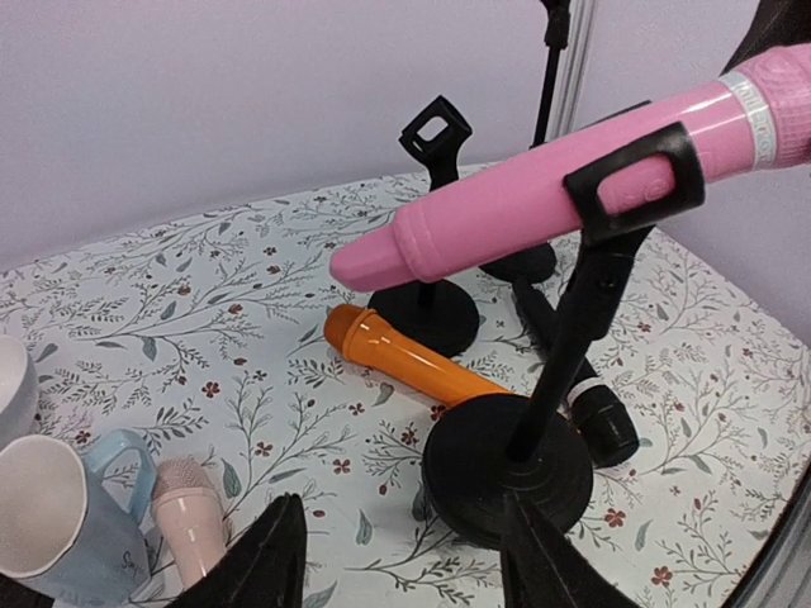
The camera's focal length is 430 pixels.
If the photo is cropped starting at the upper edge, would the orange microphone seen at (356,332) be removed before the pink microphone seen at (748,120)? No
Which way would you flick the orange microphone seen at (356,332), right or left from the camera's view, to widen its gap to the mug seen at (71,545)? Right
Taking the gripper as zero, is the mug seen at (71,545)'s sideways error toward the camera's left or right? Left
To push the pink microphone seen at (748,120) toward the orange microphone seen at (356,332), which side of the pink microphone seen at (748,120) does my hand go on, left or right, from the camera's view? Right
To slide the pink microphone seen at (748,120) to the horizontal centre of the photo, which way should it move, left or right? Left
Sorting objects by depth in ascending order, with depth measured from the camera, which comes first, the orange microphone seen at (356,332) or the pink microphone seen at (748,120)? The pink microphone
